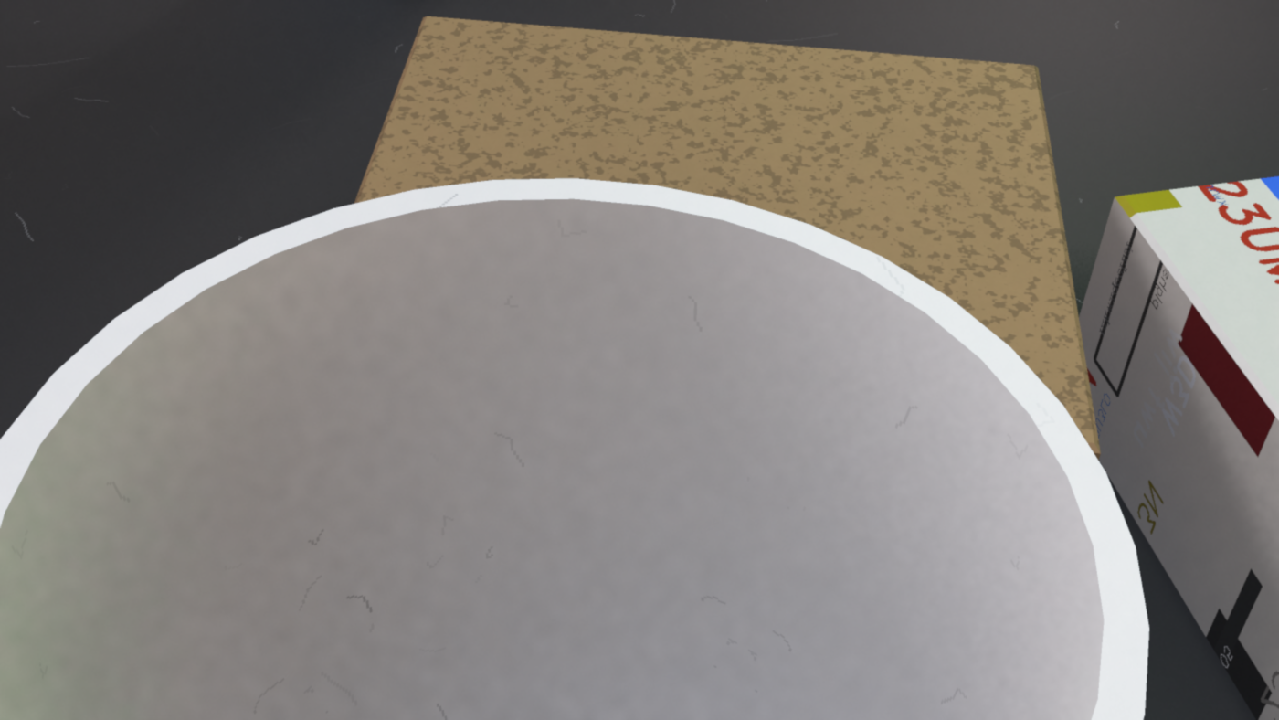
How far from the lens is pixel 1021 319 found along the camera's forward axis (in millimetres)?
199

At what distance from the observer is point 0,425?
24.7 centimetres

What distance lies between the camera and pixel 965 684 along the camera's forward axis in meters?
0.134

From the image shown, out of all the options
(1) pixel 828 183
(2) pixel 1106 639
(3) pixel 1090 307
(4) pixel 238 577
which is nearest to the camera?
(2) pixel 1106 639

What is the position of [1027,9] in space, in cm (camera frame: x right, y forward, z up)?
(8.5, 34.9, 7.6)

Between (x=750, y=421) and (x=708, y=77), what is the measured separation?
3.90 inches

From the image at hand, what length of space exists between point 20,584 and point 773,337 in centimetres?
6.6

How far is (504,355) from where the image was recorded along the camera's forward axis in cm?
15.0

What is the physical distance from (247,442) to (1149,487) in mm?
144

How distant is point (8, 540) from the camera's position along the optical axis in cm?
11.2

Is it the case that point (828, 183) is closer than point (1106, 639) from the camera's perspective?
No

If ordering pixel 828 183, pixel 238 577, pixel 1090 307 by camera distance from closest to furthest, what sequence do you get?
pixel 238 577 < pixel 828 183 < pixel 1090 307

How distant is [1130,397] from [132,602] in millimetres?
156

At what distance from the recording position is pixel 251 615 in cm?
14.8

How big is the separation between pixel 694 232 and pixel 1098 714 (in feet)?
0.185

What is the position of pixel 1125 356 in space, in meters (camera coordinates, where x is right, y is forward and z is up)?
(0.072, 0.236, 0.000)

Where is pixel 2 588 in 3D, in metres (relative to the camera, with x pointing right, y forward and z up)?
(-0.044, 0.110, -0.016)

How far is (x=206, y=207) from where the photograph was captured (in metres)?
0.288

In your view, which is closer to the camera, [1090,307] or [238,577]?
[238,577]

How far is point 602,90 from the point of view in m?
0.233

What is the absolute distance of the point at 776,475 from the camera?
15.1 centimetres

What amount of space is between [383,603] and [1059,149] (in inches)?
7.71

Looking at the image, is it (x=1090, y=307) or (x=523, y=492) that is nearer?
(x=523, y=492)
